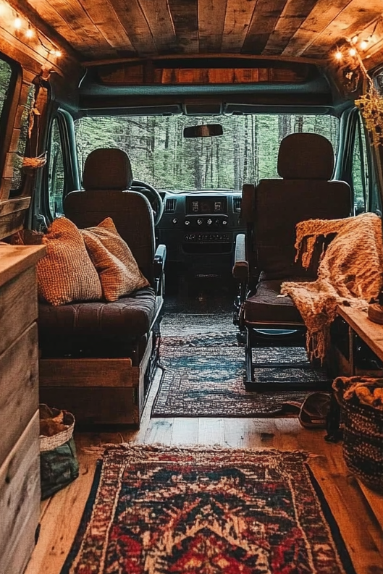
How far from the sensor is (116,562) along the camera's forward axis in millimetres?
2306

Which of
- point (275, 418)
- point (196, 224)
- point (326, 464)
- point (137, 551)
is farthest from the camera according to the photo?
point (196, 224)

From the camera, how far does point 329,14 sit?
335 centimetres

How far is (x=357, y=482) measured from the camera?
2.82 m

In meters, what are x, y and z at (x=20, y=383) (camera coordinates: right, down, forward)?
(-0.58, 0.32, 2.10)

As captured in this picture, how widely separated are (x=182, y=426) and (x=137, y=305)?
723 millimetres

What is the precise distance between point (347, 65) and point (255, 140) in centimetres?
778

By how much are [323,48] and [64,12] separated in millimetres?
2001

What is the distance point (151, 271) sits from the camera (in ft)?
14.3

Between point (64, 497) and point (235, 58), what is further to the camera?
point (235, 58)

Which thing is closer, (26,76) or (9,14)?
(9,14)

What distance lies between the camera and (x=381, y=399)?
2628 mm

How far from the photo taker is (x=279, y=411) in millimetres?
3622

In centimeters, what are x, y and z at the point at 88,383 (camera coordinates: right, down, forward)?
(-55, 51, 334)

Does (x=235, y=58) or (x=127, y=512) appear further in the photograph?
(x=235, y=58)

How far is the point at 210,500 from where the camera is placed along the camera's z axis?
106 inches

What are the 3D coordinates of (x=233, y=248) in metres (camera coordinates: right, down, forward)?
(0.45, -0.42, 6.37)

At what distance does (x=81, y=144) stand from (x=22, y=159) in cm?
809

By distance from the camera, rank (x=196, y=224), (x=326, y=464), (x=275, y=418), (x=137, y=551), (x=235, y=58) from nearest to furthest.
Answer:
(x=137, y=551) < (x=326, y=464) < (x=275, y=418) < (x=235, y=58) < (x=196, y=224)

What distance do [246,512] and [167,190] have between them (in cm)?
462

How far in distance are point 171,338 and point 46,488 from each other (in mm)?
2544

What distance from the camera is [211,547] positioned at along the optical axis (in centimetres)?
238

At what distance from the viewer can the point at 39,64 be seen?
3744 millimetres
